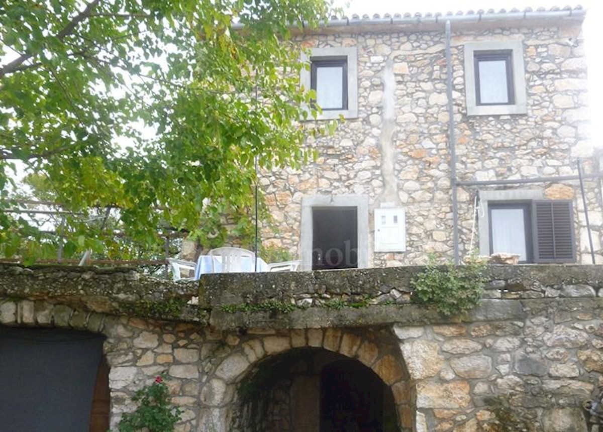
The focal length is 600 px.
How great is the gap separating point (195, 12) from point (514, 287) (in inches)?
134

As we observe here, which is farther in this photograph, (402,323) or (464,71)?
(464,71)

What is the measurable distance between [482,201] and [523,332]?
10.3 feet

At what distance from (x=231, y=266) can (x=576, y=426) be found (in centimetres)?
370

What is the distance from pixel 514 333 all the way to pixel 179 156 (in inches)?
124

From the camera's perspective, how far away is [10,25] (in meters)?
3.56

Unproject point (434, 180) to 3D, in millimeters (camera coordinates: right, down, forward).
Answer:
(1777, -479, 7934)

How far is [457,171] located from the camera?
26.0 feet

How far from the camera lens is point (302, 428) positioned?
747 centimetres

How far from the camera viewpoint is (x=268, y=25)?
512cm

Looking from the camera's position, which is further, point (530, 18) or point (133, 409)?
point (530, 18)

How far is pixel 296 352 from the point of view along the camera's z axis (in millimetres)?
7215

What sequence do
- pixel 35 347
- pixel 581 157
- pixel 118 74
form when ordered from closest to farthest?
pixel 118 74 < pixel 35 347 < pixel 581 157

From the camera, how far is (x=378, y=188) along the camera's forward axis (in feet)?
26.2

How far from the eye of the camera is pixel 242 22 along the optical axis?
5246mm

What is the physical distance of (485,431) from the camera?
477 cm

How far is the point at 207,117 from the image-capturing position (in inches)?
198

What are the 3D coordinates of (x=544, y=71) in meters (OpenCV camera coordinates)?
(3.28, -1.95, 8.05)

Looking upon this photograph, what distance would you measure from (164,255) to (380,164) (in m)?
3.30

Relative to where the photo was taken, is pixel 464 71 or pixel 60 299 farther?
pixel 464 71

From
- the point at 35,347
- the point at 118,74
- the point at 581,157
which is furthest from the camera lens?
the point at 581,157

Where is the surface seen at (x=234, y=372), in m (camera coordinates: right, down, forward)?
(-0.60, 1.42, 5.37)

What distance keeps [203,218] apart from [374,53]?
3322 mm
